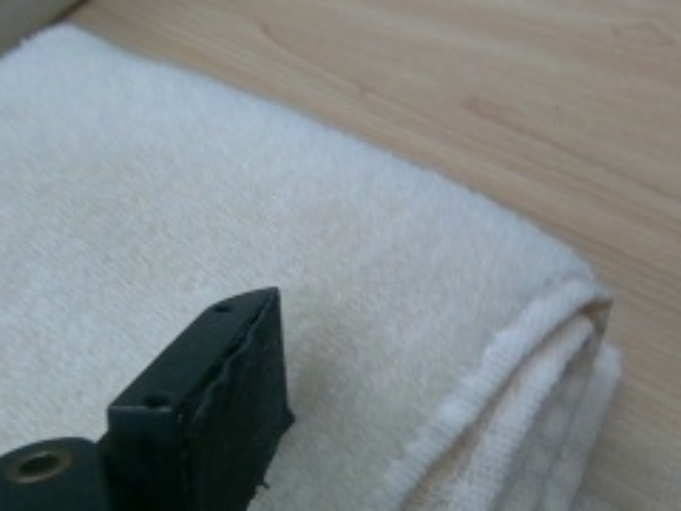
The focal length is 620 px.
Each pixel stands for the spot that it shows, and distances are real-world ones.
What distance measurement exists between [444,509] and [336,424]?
21mm

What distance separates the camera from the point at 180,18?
0.256 metres

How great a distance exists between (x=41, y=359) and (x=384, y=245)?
0.200 feet

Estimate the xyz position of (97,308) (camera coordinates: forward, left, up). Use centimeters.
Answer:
(11.6, 4.2, -0.9)

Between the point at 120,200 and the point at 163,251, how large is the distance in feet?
0.044

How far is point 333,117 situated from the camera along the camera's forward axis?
20.7 cm

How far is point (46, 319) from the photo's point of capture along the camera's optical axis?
116 millimetres

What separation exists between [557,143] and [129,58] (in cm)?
11.8

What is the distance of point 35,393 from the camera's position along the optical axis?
4.30 inches

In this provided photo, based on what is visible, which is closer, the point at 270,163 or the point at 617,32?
the point at 270,163

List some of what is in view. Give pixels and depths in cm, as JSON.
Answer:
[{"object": "stacked folds", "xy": [126, 231], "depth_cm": 12.1}]

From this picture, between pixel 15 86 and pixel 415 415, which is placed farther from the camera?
pixel 15 86

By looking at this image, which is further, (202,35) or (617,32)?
(202,35)

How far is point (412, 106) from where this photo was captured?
0.667 ft

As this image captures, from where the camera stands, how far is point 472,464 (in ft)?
0.289

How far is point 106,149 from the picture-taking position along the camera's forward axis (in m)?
0.127

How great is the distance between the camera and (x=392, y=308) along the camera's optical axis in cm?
10.0

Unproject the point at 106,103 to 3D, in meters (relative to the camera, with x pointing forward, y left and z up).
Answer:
(0.134, 0.046, 0.030)
